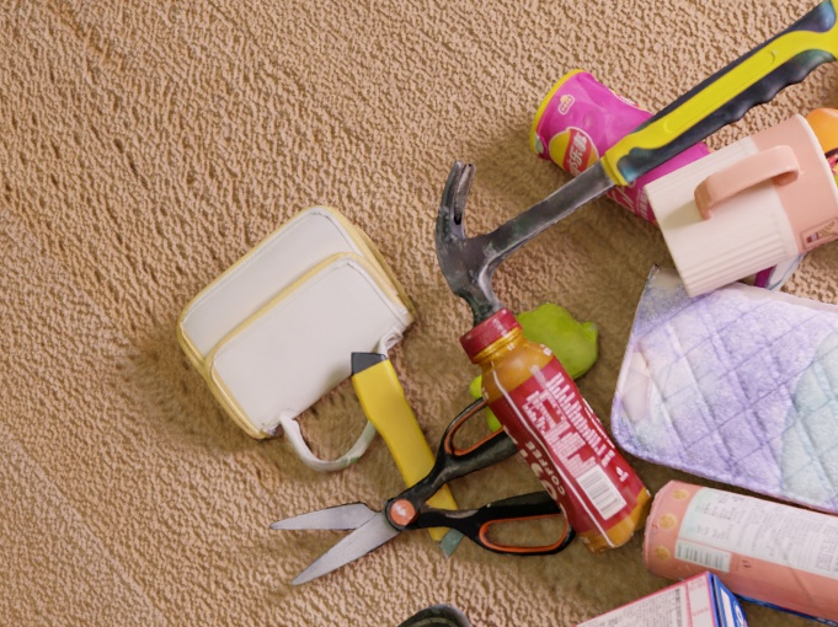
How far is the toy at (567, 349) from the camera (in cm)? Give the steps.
Opposite edges: (472, 396), (590, 322)
True size across the view ≈ 10.3 cm
Size in the image = sqrt((590 - 472)^2 + (396 - 322)^2) = 139 px
Focal length ≈ 1130 px
Depth = focal length * true size / size in the image = 1130 * 10.3 / 139 = 83.7 cm
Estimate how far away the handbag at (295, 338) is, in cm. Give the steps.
Opposite edges: (217, 277), (361, 456)
True size across the view ≈ 17.5 cm
Size in the image = sqrt((361 - 217)^2 + (456 - 277)^2) = 230 px
Depth = focal length * true size / size in the image = 1130 * 17.5 / 230 = 86.0 cm
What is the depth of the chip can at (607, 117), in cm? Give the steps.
Opposite edges: (542, 101), (802, 260)
True size across the view ≈ 21.8 cm
Size in the image = sqrt((802 - 542)^2 + (260 - 101)^2) = 305 px
Depth = focal length * true size / size in the image = 1130 * 21.8 / 305 = 80.8 cm
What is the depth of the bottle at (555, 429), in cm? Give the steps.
Opposite edges: (480, 324), (631, 538)
True size across the view ≈ 17.8 cm
Size in the image = sqrt((631 - 480)^2 + (538 - 324)^2) = 262 px
Depth = focal length * true size / size in the image = 1130 * 17.8 / 262 = 76.8 cm
